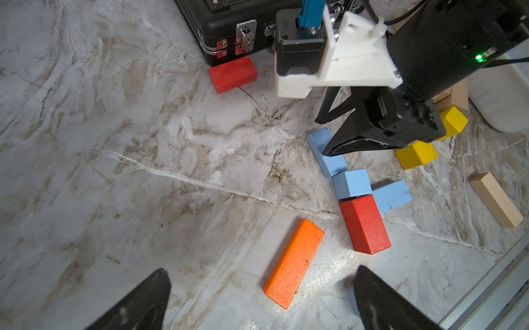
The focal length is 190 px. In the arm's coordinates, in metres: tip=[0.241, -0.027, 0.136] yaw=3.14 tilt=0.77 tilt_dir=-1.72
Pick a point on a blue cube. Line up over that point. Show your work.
Blue cube: pixel (351, 181)
Spot straight below the gripper: (246, 251)
Gap right in the picture ≈ 0.123 m
Gap up in the picture ≈ 0.073 m
Picture right, in the arm's axes = (cos(yaw), sin(yaw)) = (cos(3.14), sin(3.14)) = (-1.000, 0.002)
Picture up, in the arm's axes = (-sin(yaw), cos(yaw)) = (-0.002, -1.000)
Move = gap right × picture right + gap up × picture up = 0.123 × (-1.000, 0.002) + 0.073 × (-0.002, -1.000) = (-0.123, -0.073) m
Goal = tip + move = (0.241, -0.027) + (-0.123, -0.073) = (0.118, -0.100) m
Distance to move = √((-0.123)² + (-0.073)²) = 0.143 m
Lined up before the move (within 0.02 m)? 0.143 ≥ 0.02, so no
